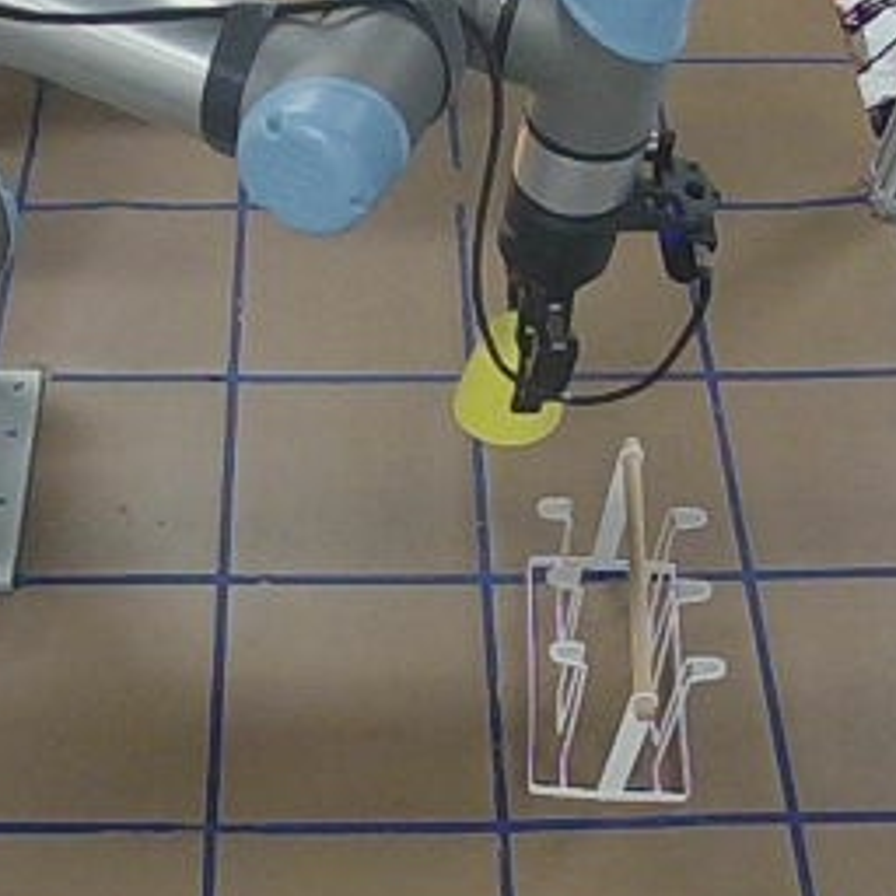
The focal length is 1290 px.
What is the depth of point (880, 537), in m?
1.197
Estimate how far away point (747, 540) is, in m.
1.199
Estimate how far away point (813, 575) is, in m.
1.180
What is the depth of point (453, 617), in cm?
116.0
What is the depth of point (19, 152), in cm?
146.1
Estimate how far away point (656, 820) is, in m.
1.062
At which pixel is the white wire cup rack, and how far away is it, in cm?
(603, 624), 114.6 cm
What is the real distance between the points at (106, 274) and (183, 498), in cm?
30.4
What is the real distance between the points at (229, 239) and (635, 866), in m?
0.796
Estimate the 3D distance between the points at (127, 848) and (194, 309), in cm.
59.2
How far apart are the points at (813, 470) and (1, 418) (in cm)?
78.5
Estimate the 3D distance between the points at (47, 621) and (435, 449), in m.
0.403
